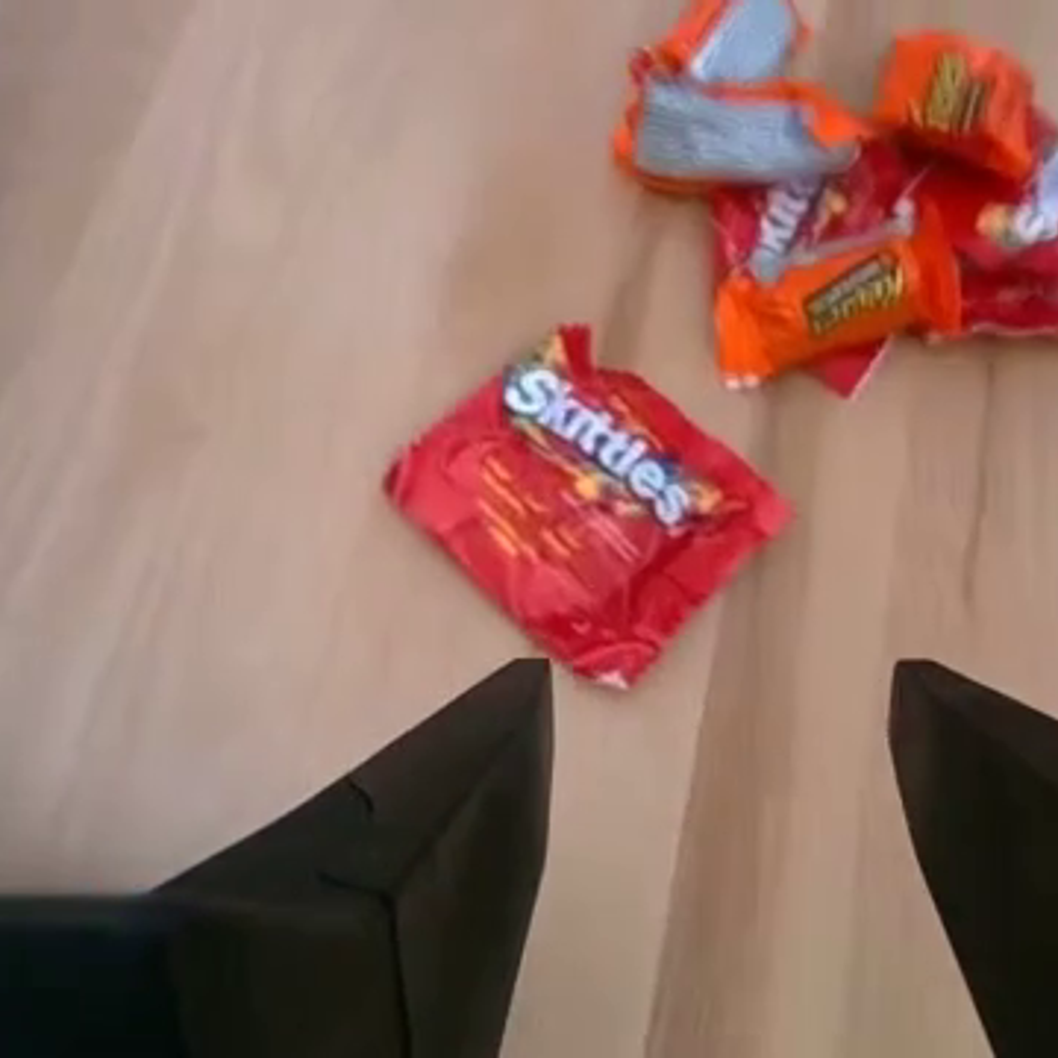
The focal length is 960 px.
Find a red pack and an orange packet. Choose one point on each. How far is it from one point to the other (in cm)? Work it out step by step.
Red pack: at (595, 509), depth ≈ 24.7 cm
Orange packet: at (953, 86), depth ≈ 30.6 cm
Difference in the image plane ≈ 17.8 cm
Depth difference = 30.6 - 24.7 = 5.9 cm
Distance = sqrt(difference in the image plane^2 + depth difference^2) = sqrt(17.8^2 + 5.9^2) = 18.8 cm
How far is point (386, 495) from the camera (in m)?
0.25
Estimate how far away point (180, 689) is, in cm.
22.3
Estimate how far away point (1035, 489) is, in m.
0.29
